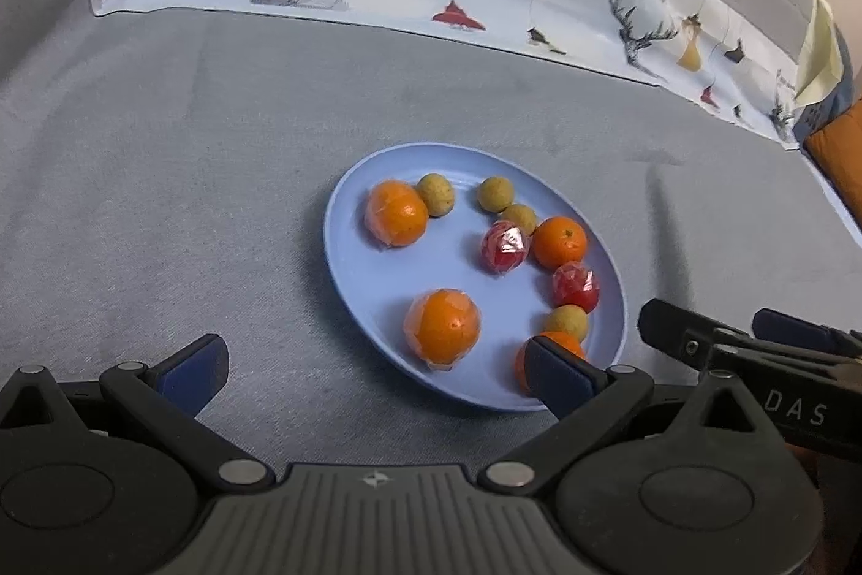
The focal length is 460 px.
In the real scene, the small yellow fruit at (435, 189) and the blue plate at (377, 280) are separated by 7.6 cm, point to point.
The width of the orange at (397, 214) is 3.6 cm.
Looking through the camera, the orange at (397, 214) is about 26.5 cm away.
